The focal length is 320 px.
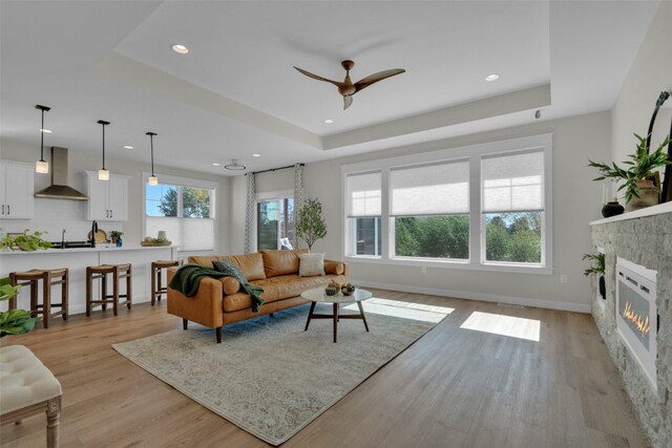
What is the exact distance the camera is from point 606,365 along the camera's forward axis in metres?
2.84

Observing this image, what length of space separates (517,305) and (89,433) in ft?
17.3

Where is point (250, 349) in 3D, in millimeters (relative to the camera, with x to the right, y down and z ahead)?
(-865, 1274, 3238)

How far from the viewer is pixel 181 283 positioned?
3.73 meters

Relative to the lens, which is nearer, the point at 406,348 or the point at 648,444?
the point at 648,444

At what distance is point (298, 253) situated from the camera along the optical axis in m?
5.48

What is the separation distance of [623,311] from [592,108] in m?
3.13

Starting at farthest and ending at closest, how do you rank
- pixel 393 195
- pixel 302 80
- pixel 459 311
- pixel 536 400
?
1. pixel 393 195
2. pixel 459 311
3. pixel 302 80
4. pixel 536 400

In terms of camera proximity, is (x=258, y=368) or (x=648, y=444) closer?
(x=648, y=444)

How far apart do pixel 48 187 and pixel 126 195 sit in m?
1.26

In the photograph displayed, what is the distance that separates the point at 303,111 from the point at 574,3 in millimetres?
3523

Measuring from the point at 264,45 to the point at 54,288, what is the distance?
4473 mm

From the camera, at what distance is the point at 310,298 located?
3652 mm

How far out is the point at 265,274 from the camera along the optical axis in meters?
4.96

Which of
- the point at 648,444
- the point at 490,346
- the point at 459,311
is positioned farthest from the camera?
the point at 459,311

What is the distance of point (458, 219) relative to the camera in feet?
18.9

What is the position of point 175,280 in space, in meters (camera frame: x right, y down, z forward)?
(-1.90, 0.67, 3.80)

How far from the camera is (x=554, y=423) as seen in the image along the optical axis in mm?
2039

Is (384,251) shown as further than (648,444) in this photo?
Yes

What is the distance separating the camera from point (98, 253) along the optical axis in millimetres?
4953

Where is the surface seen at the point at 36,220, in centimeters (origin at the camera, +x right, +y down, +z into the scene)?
(-541, -6, 578)

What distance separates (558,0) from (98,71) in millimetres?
4133

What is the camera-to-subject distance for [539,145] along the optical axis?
488 cm
